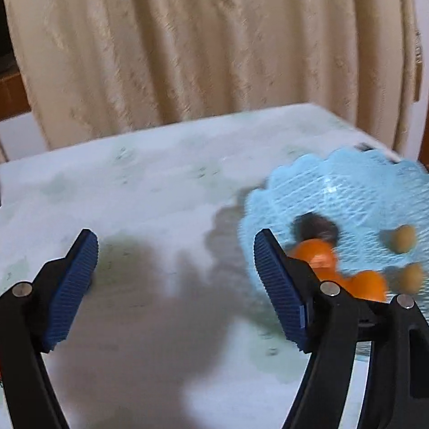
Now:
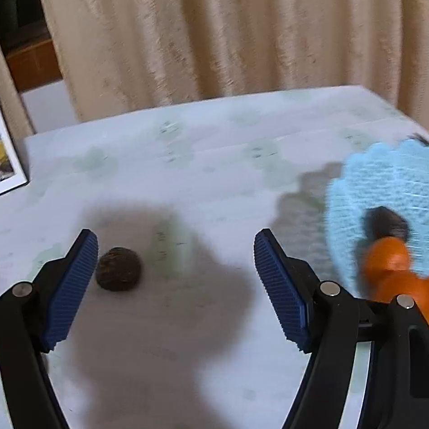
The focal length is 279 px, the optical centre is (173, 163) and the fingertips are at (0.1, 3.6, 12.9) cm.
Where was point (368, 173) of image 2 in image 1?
[297, 184]
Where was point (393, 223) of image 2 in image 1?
[321, 227]
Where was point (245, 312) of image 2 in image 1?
[184, 311]
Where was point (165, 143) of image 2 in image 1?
[120, 168]
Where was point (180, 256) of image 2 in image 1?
[126, 265]
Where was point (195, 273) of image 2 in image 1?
[139, 279]
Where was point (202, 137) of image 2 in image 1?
[153, 161]
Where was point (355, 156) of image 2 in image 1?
[282, 168]
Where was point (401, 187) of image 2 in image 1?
[334, 194]
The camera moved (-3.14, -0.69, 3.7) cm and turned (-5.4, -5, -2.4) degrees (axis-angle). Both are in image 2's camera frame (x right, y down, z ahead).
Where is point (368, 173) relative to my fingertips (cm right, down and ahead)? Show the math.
Match in image 1: (297, 184)
Lens distortion: too large to triangulate
Depth by eye ≈ 20.0 cm
Right of the camera ≈ 17.0 cm
Down from the camera ≈ 0.9 cm
Offset = (right, down, depth) - fingertips = (17.0, 0.9, 20.0) - (0.1, 3.6, 12.9) = (16.9, -2.7, 7.1) cm
Between the fingers? no
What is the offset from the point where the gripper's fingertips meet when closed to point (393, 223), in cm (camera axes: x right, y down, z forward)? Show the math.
Match in image 1: (321, 227)
Lens distortion: too large to triangulate
Depth by eye ≈ 16.5 cm
Right of the camera ≈ 17.3 cm
Down from the camera ≈ 4.8 cm
Offset = (right, down, depth) - fingertips = (17.3, 4.8, 16.5) - (0.1, 3.6, 12.9) = (17.2, 1.2, 3.6) cm
Between the fingers? no
